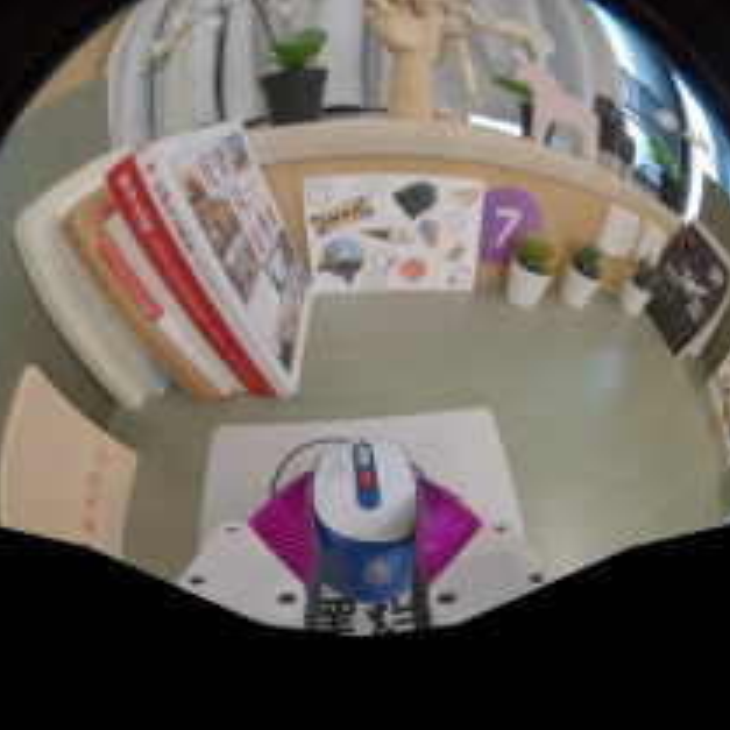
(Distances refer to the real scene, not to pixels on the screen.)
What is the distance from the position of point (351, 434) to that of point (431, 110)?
0.391m

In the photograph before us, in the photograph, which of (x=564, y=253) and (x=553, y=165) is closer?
(x=553, y=165)

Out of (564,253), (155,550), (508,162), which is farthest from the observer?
(564,253)

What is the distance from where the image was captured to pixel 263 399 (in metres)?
0.283

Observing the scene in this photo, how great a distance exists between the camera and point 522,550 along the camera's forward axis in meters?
0.076

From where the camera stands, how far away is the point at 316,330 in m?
0.341

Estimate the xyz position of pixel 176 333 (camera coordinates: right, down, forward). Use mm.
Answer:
(-152, -25, 212)

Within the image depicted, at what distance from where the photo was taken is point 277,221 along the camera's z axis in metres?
0.296

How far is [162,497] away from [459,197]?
441 mm

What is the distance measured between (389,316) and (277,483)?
222mm

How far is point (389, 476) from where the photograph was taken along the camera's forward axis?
0.131 metres

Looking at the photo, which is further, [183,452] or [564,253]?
[564,253]

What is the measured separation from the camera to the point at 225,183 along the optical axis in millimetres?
194

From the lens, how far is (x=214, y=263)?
17.7 cm

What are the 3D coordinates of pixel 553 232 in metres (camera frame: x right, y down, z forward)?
(0.263, -0.182, 0.334)

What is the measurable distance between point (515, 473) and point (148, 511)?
0.331m

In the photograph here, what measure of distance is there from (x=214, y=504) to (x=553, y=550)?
0.285 m

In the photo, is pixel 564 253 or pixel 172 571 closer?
pixel 172 571

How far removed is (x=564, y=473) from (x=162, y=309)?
367 mm

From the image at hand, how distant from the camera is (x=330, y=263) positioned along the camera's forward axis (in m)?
0.357

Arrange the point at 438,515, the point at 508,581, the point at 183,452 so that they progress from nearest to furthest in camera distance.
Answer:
the point at 508,581, the point at 438,515, the point at 183,452

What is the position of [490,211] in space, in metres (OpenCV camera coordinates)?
(0.156, -0.188, 0.319)

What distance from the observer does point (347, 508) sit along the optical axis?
0.118 metres
